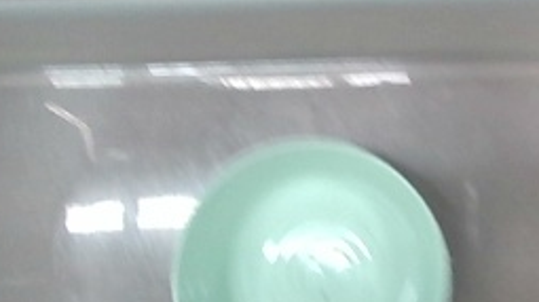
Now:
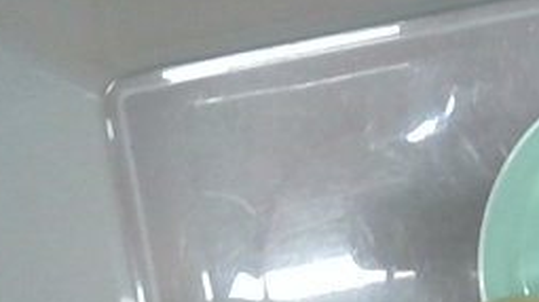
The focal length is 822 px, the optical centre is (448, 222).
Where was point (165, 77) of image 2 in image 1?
[11, 79]
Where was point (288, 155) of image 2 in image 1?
[88, 150]
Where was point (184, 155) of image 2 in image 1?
[15, 136]
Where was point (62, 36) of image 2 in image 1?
out of view
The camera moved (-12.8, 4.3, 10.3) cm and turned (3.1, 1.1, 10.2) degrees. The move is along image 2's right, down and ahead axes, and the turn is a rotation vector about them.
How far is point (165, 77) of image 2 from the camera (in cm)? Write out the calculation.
In image 1: (11, 79)
Lens distortion: small
With the camera's turn undone = (11, 79) rotated by (-3.1, -1.1, -10.2) degrees = (-22, 204)
Parallax in x = -22 - 165 = -187 px
Pixels from centre = -22 - 448 = -470 px
Depth = (focal length * move right - pixels from centre * move ahead) / parallax = (822 * (-12.8) - (-470) * 10.3) / (-187) = (-10521.6 - (-4841)) / (-187) = -5680.6 / (-187) = 30.4 cm
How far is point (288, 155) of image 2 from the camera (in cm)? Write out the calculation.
In image 1: (88, 150)
Lens distortion: small
With the camera's turn undone = (88, 150) rotated by (-3.1, -1.1, -10.2) degrees = (66, 261)
Parallax in x = 66 - 288 = -222 px
Pixels from centre = 66 - 448 = -382 px
Depth = (focal length * move right - pixels from centre * move ahead) / parallax = (822 * (-12.8) - (-382) * 10.3) / (-222) = (-10521.6 - (-3934.6)) / (-222) = -6587 / (-222) = 29.7 cm
